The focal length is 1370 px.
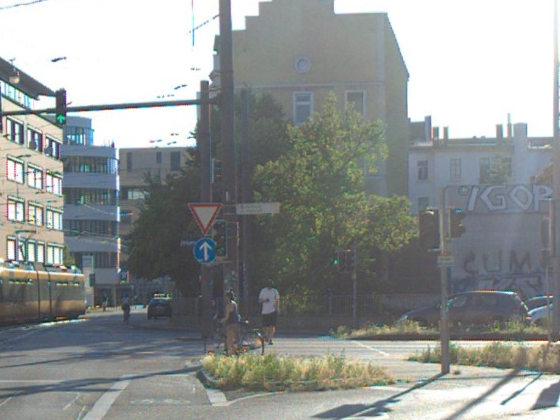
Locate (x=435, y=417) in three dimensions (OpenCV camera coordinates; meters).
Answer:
(2.02, 2.56, 17.73)

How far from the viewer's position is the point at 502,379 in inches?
987

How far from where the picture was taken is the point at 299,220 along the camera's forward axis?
195 ft

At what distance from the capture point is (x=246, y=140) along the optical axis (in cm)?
6455

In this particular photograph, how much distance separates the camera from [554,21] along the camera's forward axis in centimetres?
4102

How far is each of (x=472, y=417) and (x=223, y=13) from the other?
17.7 meters

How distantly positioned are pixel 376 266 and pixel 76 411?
4914cm

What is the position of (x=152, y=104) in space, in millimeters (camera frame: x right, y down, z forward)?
(-3127, -2466, 33804)

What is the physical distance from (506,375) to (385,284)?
33931mm

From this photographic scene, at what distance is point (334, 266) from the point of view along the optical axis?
58672mm

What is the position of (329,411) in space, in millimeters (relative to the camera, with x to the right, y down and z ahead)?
(669, 2604, 18528)

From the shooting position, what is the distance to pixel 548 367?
27672 millimetres

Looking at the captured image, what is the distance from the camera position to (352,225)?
65.8 m

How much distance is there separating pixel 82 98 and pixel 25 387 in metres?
12.3

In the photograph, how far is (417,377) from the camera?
25169mm

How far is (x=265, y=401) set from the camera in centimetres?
2031
